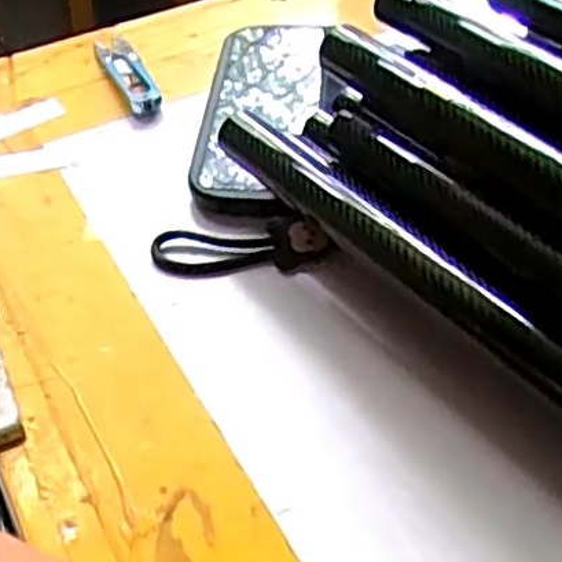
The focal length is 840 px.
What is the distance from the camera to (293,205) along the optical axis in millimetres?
372

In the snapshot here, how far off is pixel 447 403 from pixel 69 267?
17.4 centimetres

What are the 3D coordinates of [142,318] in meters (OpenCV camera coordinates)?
(-0.057, 0.015, 0.344)

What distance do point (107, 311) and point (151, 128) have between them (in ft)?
0.48

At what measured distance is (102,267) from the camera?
0.37 metres

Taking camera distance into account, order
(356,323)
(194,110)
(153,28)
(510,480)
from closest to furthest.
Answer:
(510,480) < (356,323) < (194,110) < (153,28)

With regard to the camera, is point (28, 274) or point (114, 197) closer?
point (28, 274)

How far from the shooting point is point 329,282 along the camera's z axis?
0.35 metres

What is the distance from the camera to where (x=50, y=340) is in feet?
1.13

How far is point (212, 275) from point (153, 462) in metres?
0.10

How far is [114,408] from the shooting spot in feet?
1.03

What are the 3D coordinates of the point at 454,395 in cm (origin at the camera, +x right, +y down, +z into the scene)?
(6.5, 4.2, 31.7)

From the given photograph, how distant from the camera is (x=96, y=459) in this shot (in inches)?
11.63

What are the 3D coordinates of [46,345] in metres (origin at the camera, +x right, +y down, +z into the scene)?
(-0.097, 0.027, 0.341)

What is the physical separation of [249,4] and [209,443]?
13.76 inches

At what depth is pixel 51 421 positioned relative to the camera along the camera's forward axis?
0.31 m

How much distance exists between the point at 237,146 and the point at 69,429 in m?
0.14

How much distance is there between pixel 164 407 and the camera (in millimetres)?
310

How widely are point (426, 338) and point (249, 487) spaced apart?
0.305 feet

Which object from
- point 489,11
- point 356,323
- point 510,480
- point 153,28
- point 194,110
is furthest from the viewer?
point 153,28

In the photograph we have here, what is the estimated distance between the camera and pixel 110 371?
328 mm

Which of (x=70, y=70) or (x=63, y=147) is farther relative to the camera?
(x=70, y=70)

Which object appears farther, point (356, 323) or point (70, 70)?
point (70, 70)
